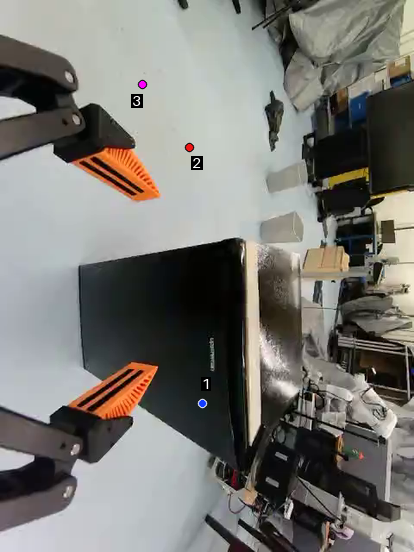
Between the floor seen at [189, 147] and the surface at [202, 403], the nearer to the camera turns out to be the surface at [202, 403].
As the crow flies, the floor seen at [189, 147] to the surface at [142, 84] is 427 millimeters.
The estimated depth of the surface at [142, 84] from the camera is 1149 millimeters.
